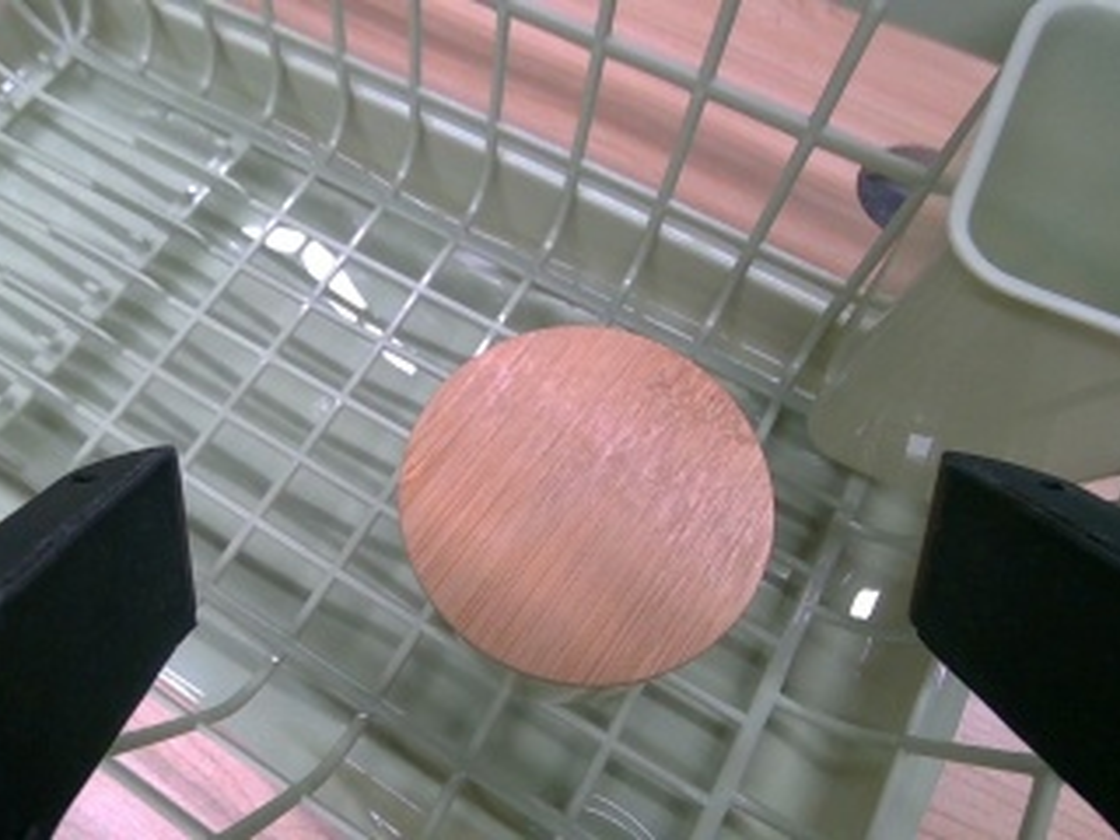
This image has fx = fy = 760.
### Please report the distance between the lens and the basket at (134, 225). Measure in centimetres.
27.9 cm.

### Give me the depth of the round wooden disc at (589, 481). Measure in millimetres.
140 mm.

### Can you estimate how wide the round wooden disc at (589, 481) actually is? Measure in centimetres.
6.6 cm.

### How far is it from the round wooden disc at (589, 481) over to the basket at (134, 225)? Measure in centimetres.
21.9 cm.

